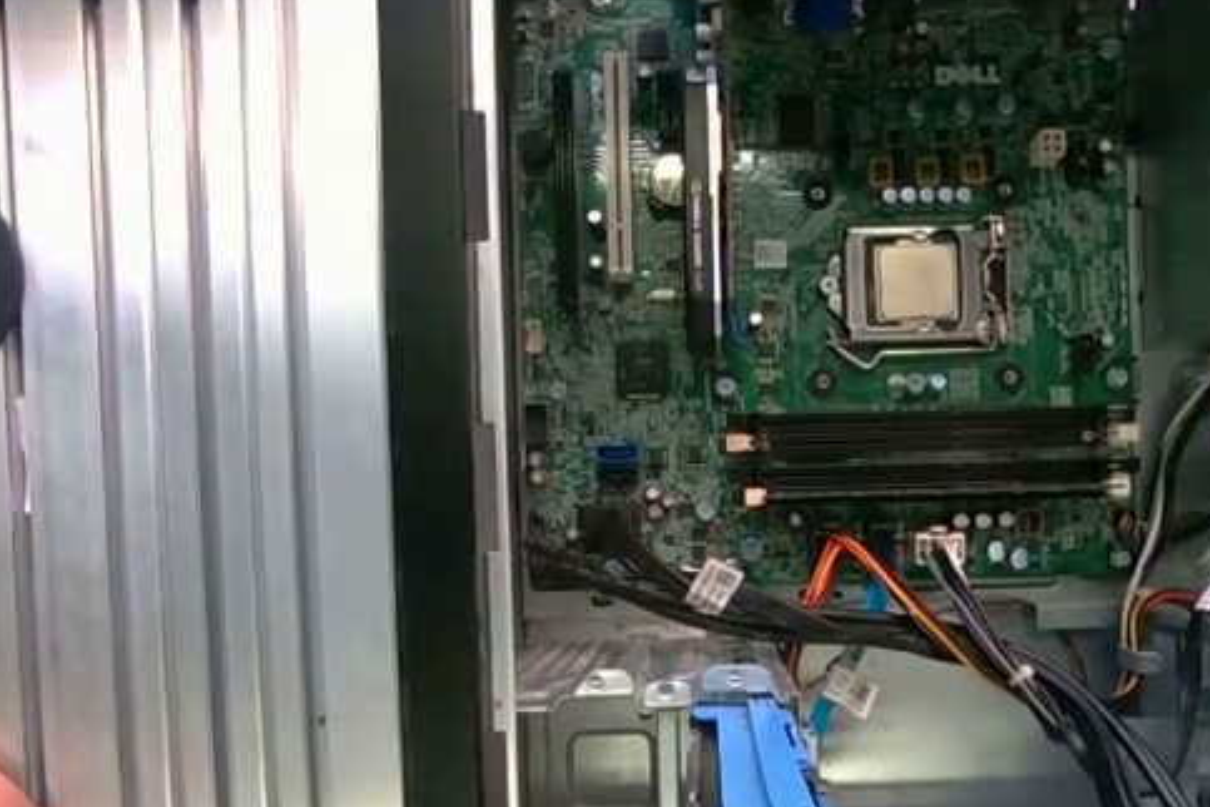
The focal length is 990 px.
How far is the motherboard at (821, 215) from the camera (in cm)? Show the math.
Actual size ≈ 20.2 cm
Endpoints: (820, 29), (825, 535)
Size in pixels = √((825 - 820)² + (535 - 29)²) = 506 px
Depth = focal length × actual size / size in pixels = 990 × 20.2 / 506 = 39.5 cm
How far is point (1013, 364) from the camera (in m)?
0.396
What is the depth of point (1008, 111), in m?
0.391
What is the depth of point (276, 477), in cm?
40.9
